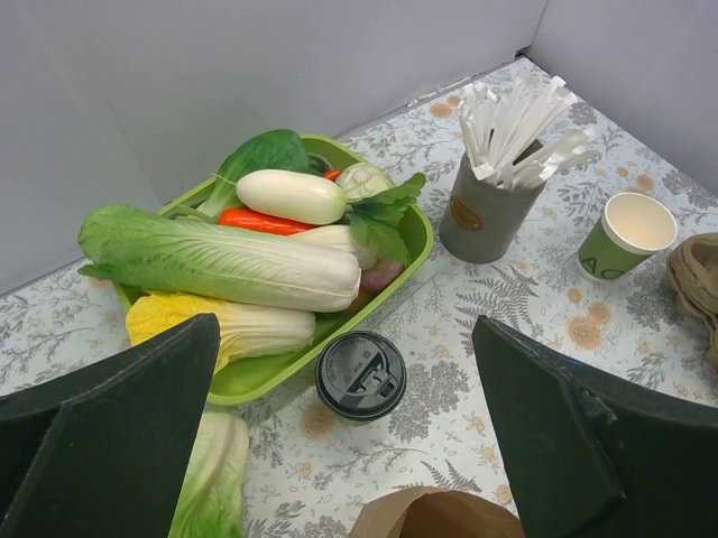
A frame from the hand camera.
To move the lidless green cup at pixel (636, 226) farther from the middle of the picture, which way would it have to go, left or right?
right

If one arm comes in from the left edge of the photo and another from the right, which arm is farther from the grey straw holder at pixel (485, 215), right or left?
left

